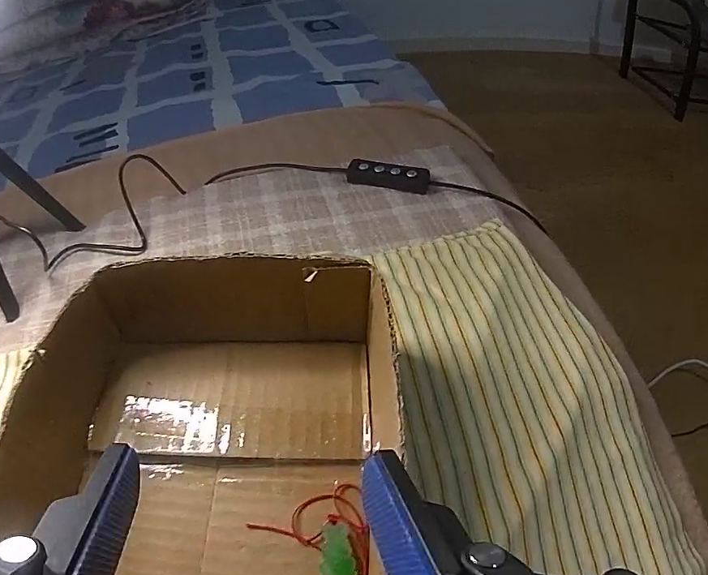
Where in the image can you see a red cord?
(361, 559)

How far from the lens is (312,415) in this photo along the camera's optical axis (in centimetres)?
25.7

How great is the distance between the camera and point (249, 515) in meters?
0.22

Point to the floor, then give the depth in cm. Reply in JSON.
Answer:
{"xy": [585, 193], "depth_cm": 102.1}

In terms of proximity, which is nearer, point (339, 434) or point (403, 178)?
point (339, 434)

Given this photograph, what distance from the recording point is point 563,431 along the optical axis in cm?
24.8

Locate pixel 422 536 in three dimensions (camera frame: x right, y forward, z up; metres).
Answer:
(0.015, 0.089, -0.047)

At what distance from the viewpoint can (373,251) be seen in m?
0.36

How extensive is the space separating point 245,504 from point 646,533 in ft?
0.70

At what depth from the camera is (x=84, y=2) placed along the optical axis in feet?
2.68

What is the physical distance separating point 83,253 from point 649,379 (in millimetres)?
780

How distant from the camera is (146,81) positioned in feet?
2.31

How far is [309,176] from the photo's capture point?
16.99 inches

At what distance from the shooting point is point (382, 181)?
1.361 ft

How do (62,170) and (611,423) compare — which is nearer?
(611,423)

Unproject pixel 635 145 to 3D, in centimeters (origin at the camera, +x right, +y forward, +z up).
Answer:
(79.3, 118.3, 39.1)

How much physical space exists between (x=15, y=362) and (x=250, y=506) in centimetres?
20.5

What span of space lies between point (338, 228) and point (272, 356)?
0.13 m

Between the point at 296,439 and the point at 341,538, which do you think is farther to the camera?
the point at 296,439
